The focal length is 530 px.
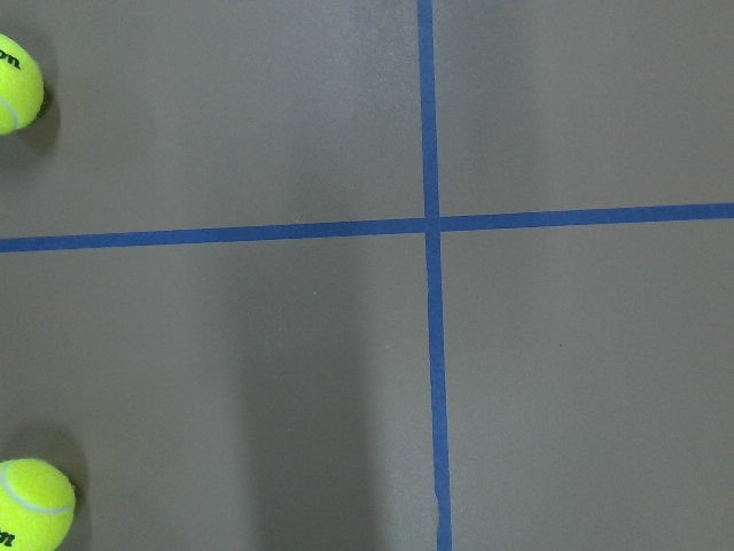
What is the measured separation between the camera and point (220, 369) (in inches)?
14.62

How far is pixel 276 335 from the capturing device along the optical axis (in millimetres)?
368

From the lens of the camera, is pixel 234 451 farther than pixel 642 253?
Yes

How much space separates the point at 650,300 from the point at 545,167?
111mm

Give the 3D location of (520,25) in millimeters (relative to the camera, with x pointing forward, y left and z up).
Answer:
(356, -103, 167)

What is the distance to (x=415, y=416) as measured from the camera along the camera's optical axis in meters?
0.359

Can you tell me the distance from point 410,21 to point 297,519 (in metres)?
0.351

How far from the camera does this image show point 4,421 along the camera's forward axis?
15.14 inches

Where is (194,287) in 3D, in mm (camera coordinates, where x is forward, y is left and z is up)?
(374, 122, -10)

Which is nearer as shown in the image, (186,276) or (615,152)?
(615,152)

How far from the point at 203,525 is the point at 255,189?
9.37 inches

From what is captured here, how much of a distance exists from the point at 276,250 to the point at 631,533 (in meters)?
0.302

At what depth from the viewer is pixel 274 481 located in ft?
1.204

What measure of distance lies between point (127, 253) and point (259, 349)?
0.387 ft

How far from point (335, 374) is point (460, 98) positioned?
20.7 centimetres

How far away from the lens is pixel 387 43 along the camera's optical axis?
363 millimetres

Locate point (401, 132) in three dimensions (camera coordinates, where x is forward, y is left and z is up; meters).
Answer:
(0.362, -0.024, 0.096)

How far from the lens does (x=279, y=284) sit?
368 mm

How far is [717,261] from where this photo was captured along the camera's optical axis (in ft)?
1.126

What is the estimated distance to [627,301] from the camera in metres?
0.348

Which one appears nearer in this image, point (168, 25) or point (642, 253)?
point (642, 253)
